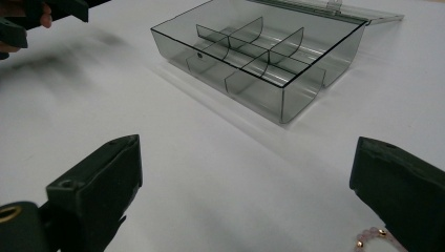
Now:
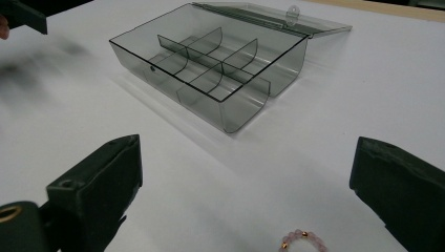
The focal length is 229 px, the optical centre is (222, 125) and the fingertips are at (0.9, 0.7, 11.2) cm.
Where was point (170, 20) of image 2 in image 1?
[209, 10]
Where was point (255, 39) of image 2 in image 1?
[301, 28]
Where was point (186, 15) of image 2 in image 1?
[224, 5]
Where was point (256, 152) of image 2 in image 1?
[313, 144]
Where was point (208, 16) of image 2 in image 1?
[247, 6]
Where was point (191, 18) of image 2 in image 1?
[229, 8]
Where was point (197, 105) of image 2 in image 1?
[245, 94]
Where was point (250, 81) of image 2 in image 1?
[309, 67]
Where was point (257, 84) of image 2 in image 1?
[310, 73]
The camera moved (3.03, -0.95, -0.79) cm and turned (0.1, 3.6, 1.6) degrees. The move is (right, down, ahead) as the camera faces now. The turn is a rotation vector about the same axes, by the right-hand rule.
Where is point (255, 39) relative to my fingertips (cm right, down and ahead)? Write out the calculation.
Match in image 1: (301, 28)
Lens distortion: small
Corrected for the turn = (301, 28) rotated by (-0.1, -3.6, -1.6) degrees = (283, 28)
Shift in x = 283 - 255 = 28 px
Pixels from centre = 283 - 222 = 61 px
Depth = (focal length * move right - pixels from centre * move ahead) / shift = (229 * 3.03 - 61 * (-0.79)) / 28 = (693.87 - (-48.19)) / 28 = 742.06 / 28 = 26.5 cm
Right of the camera ≈ 3.9 cm
Down from the camera ≈ -10.1 cm
From the fingertips = (right, down, depth) - fingertips = (3.9, -10.1, 26.5) - (0.9, 0.7, 11.2) = (3.0, -10.8, 15.3) cm
Between the fingers? no
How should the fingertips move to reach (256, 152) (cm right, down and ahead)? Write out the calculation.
Match in image 1: (313, 144)
Lens distortion: small
Corrected for the turn = (313, 144) rotated by (-0.1, -3.6, -1.6) degrees = (297, 142)
Shift in x = 297 - 256 = 41 px
Pixels from centre = 297 - 222 = 75 px
Depth = (focal length * move right - pixels from centre * move ahead) / shift = (229 * 3.03 - 75 * (-0.79)) / 41 = (693.87 - (-59.25)) / 41 = 753.12 / 41 = 18.4 cm
Right of the camera = (x - centre x) * depth / focal length = (256 - 222) * 18.4 / 229 = 2.7 cm
Down from the camera = (y - centre y) * depth / focal length = (152 - 125) * 18.4 / 229 = 2.2 cm
From the fingertips = (right, down, depth) - fingertips = (2.7, 2.2, 18.4) - (0.9, 0.7, 11.2) = (1.8, 1.5, 7.2) cm
Between the fingers? no
